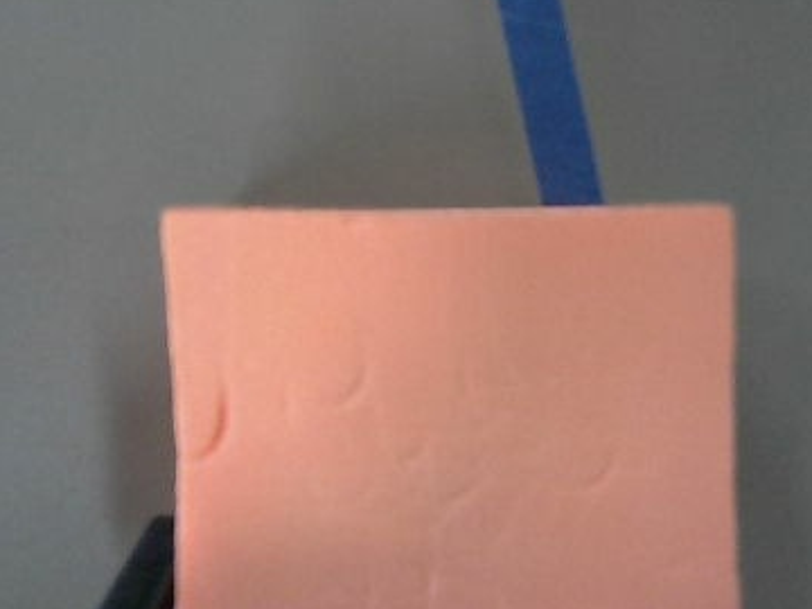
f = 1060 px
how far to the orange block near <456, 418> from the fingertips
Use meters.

It's 0.06 meters.

